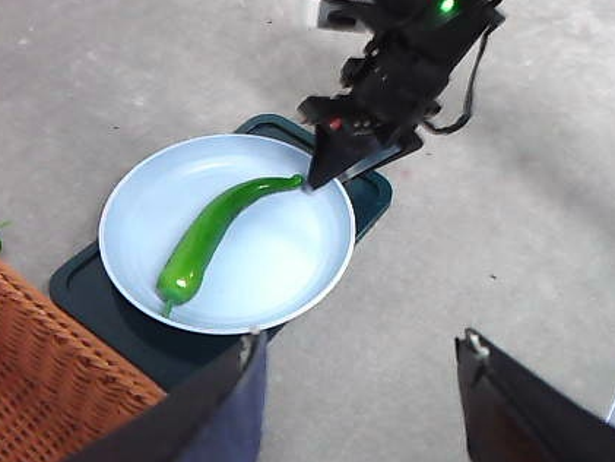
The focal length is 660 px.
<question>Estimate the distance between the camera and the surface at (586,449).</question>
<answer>8.3 centimetres</answer>
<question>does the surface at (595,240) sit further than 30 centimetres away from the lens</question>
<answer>yes</answer>
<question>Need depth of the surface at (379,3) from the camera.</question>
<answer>42.6 centimetres</answer>
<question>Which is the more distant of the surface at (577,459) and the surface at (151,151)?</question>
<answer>the surface at (151,151)</answer>
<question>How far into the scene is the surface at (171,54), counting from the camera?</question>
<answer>71.8 centimetres</answer>
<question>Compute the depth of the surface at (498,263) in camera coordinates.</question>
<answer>57.3 centimetres</answer>
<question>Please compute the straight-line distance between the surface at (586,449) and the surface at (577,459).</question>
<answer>0.3 centimetres</answer>
